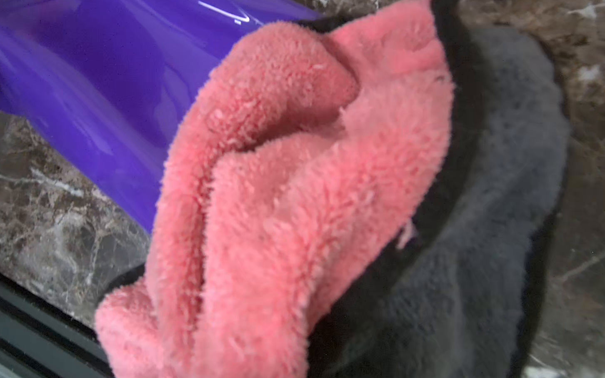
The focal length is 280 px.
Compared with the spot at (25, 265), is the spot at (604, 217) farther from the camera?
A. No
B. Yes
A
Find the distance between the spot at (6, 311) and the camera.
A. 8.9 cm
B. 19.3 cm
B
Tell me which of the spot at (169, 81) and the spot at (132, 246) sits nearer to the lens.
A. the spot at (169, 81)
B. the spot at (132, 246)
A
